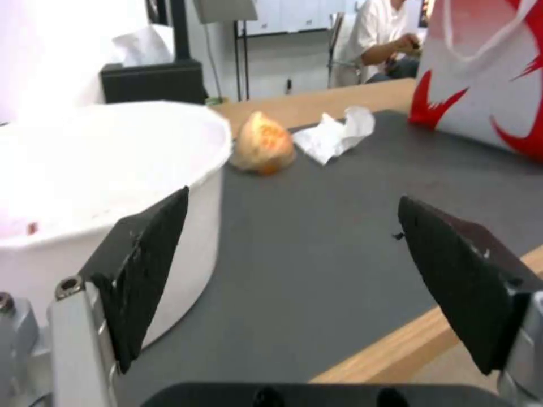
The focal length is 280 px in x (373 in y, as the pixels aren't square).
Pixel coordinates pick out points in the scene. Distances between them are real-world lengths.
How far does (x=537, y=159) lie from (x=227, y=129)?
1.528 ft

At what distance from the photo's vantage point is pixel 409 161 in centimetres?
43.0

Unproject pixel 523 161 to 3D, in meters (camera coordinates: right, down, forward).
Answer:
(0.391, -0.051, 0.421)

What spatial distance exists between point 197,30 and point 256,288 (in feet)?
9.20

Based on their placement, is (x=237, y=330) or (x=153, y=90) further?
(x=153, y=90)

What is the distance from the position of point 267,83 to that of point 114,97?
2.74 metres

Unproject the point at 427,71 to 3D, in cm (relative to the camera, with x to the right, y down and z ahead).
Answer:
(29.5, -18.9, 51.4)

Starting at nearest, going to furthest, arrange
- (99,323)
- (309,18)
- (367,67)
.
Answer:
1. (99,323)
2. (367,67)
3. (309,18)

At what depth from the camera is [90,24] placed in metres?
0.59

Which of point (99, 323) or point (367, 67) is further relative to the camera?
point (367, 67)

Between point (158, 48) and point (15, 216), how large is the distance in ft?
1.40

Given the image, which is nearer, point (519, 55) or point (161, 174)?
point (161, 174)

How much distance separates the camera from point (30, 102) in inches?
22.99

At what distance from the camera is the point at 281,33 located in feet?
9.29

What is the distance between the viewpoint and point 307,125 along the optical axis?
1.890ft

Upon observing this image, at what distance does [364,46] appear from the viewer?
209.2 cm

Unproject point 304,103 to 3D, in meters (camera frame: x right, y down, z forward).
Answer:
(0.088, -0.201, 0.725)

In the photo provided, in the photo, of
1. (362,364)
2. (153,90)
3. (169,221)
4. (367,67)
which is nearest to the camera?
(169,221)

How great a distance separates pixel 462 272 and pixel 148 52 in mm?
637

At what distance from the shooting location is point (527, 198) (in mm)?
337

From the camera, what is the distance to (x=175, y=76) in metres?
0.56

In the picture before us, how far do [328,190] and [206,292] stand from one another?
0.20 m

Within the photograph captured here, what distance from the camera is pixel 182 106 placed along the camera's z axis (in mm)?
294
